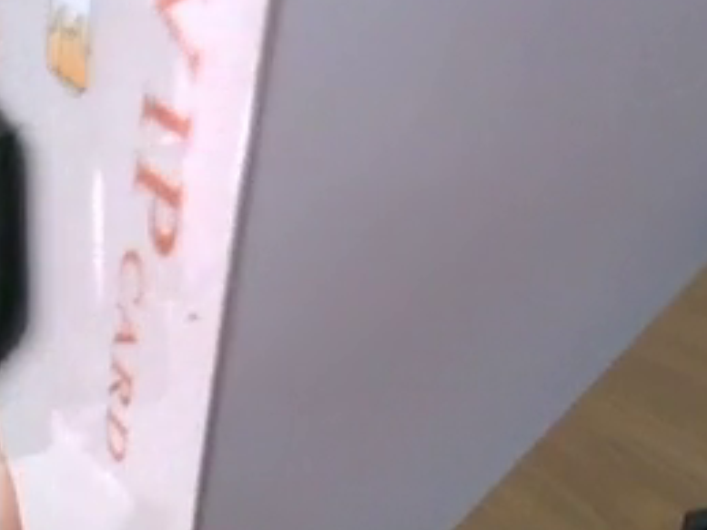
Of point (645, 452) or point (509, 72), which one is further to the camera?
point (509, 72)

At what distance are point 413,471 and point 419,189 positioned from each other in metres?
0.196

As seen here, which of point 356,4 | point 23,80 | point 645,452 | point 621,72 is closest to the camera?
point 23,80

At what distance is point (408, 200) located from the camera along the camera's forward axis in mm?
726

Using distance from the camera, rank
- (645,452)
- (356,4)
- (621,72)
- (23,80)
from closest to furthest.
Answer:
(23,80), (645,452), (356,4), (621,72)

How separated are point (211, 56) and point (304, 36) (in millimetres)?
642

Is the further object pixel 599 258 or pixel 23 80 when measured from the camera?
pixel 599 258

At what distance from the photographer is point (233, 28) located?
2.42 inches

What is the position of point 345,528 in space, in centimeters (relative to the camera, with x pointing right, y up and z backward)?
(-0.6, -18.6, -75.1)

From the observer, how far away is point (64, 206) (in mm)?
82

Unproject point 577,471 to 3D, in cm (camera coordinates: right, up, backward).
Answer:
(13.4, -12.6, -66.6)

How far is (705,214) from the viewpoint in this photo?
78.4 cm

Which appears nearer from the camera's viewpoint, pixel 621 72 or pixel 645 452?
pixel 645 452

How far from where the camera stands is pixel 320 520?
0.745 m

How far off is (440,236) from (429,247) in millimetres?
10

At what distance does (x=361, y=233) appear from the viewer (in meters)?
0.721

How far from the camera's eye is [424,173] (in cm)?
72.6

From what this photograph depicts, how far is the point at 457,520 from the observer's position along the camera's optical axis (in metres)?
0.772

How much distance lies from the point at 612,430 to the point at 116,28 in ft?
2.072

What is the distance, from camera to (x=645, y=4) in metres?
0.750

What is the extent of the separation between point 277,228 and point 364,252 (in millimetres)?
62

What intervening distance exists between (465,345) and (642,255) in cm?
13.8

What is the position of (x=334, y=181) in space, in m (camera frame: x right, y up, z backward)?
(-0.014, 0.053, -0.711)
